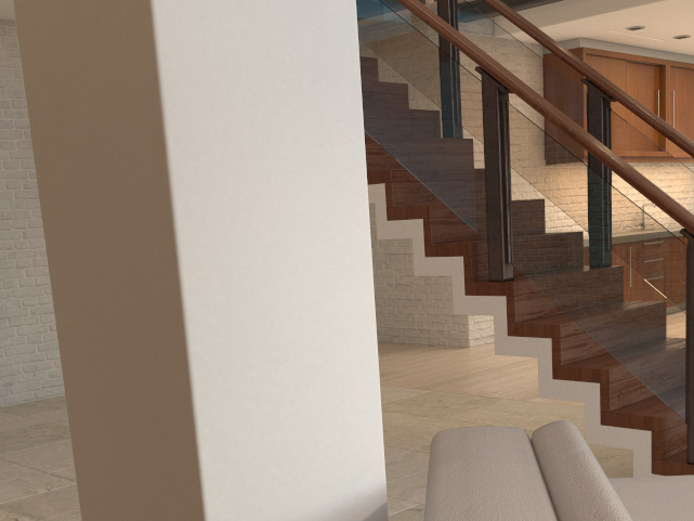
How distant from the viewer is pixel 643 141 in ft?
16.2

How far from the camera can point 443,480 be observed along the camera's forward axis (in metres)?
1.82

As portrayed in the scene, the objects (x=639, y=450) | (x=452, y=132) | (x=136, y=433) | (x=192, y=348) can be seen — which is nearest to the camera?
(x=192, y=348)

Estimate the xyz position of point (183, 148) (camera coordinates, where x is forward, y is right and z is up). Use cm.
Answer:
(157, -26, 17)

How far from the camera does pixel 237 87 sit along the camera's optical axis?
1.65 m

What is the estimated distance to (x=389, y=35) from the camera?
16.3 feet

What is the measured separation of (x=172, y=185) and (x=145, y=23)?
25 centimetres

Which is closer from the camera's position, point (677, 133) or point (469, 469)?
point (469, 469)

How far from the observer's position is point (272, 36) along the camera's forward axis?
1.71 m

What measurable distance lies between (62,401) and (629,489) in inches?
231

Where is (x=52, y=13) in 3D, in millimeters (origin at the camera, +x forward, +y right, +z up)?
(1761, -512, 421)

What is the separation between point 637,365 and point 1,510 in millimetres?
3020

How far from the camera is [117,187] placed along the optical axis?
167 centimetres

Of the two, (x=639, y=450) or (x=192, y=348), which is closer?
(x=192, y=348)

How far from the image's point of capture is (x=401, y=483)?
4410mm

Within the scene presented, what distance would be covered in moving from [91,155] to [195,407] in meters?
0.49

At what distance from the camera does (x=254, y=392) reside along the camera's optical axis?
166cm

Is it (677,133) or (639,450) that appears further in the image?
(677,133)

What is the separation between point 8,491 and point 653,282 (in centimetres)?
332

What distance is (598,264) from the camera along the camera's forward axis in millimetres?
4153

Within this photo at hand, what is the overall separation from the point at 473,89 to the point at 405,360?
4136mm

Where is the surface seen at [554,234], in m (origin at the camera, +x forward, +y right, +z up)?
(4.31, 0.94, 0.11)

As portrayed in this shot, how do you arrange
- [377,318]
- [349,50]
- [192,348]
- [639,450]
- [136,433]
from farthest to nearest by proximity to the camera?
[377,318]
[639,450]
[349,50]
[136,433]
[192,348]
